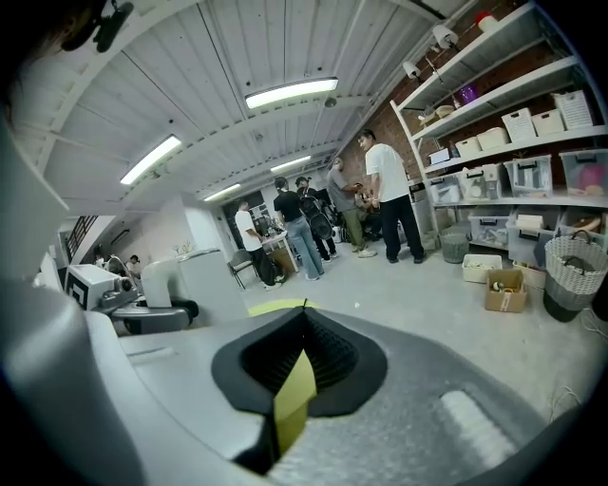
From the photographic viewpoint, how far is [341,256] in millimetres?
2562

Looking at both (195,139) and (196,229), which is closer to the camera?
(195,139)

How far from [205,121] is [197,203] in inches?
114.75

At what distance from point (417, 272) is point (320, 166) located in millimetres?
4672

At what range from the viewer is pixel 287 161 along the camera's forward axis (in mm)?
3544

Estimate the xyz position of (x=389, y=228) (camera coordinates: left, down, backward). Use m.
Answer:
(-0.977, -0.137, -1.515)

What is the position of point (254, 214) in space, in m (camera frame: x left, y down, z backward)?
(1.741, -0.855, -4.670)

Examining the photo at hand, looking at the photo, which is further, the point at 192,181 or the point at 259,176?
the point at 259,176

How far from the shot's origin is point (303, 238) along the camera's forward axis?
7.057ft

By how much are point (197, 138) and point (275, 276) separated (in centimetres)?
268.9

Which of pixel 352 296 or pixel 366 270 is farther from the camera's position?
pixel 366 270

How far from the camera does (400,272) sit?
1400 millimetres

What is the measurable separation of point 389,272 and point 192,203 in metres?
4.844

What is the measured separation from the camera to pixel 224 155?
102.88 inches

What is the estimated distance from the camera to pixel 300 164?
171.10 inches

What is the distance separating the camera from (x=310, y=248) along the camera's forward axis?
7.093 feet

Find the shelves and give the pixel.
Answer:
[518, 143]

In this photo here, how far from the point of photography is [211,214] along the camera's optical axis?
4.336 metres
